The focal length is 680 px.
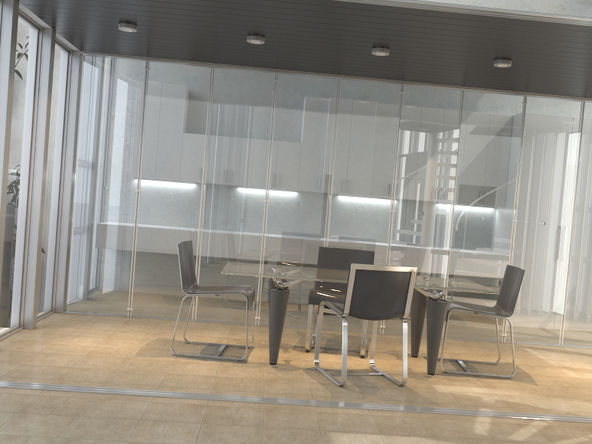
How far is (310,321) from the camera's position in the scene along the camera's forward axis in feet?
19.9

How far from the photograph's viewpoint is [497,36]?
5.08 meters

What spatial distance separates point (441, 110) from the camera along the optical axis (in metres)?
7.22

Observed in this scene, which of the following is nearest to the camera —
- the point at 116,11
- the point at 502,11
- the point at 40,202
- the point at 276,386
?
the point at 502,11

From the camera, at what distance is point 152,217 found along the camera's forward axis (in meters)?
7.10

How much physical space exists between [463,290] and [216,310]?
2.81 meters

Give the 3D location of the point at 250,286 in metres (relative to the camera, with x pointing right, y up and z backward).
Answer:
(-0.41, -0.57, -6.03)

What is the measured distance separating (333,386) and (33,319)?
2926mm

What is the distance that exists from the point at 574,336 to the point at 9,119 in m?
6.01

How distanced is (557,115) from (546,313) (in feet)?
7.03

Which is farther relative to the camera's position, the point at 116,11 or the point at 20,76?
the point at 20,76

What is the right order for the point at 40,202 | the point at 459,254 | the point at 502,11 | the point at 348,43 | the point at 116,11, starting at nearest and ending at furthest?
the point at 502,11
the point at 116,11
the point at 348,43
the point at 40,202
the point at 459,254

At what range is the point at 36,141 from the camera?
6130 mm

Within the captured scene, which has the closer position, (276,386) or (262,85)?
(276,386)

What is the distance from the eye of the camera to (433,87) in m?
7.20

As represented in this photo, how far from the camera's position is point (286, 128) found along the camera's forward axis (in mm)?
7128

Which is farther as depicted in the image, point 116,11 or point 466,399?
point 116,11

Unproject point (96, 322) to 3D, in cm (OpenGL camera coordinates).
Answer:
(-196, -99, -671)

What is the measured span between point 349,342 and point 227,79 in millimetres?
2978

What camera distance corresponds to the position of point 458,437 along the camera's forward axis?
13.3 feet

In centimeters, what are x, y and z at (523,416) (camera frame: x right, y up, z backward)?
(154, -132, -456)

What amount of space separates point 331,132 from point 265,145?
0.72 m

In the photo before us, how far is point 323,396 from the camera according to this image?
472 centimetres
